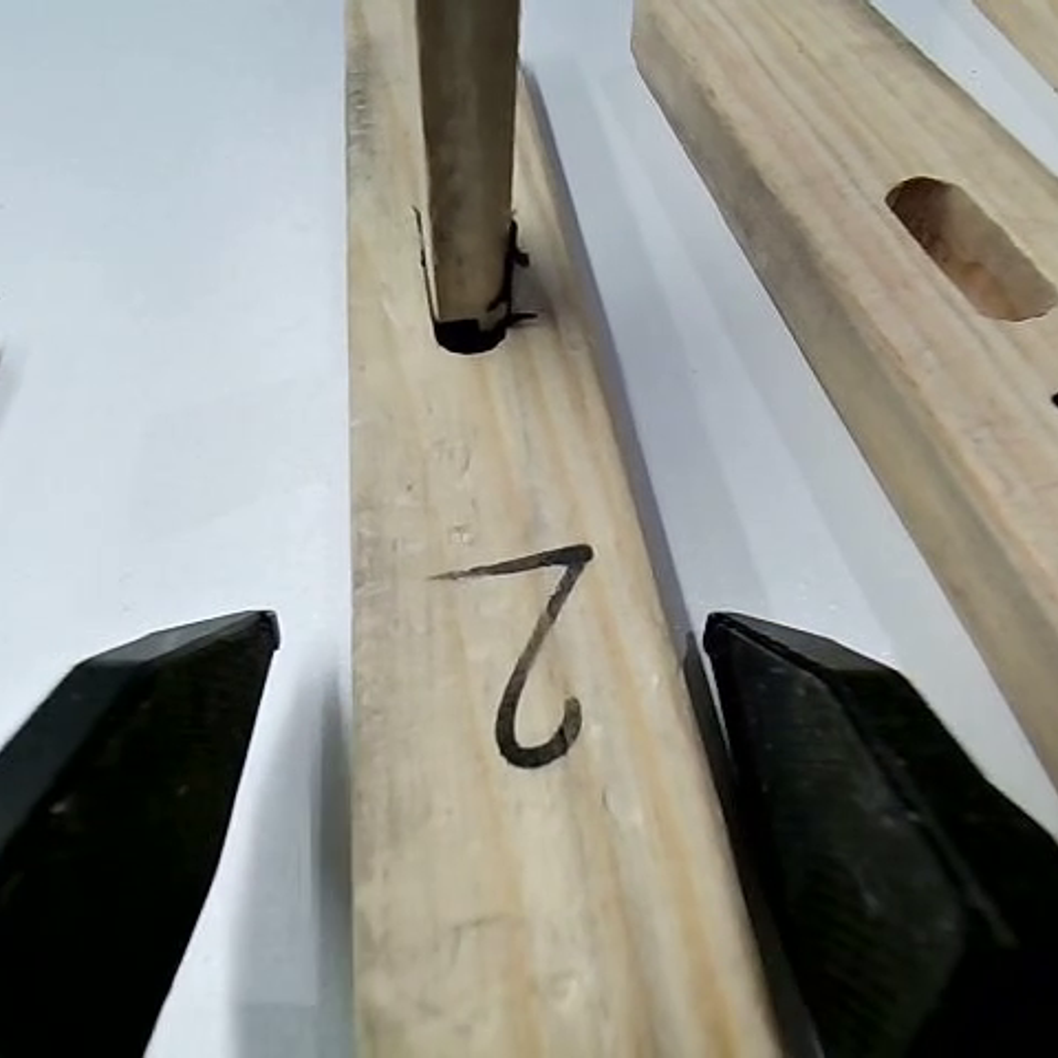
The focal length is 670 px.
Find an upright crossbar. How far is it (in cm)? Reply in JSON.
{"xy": [466, 113], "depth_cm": 7.9}
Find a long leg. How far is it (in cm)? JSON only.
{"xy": [860, 245], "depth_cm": 12.1}
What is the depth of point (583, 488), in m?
0.099
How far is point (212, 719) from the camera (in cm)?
7.7
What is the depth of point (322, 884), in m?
0.097
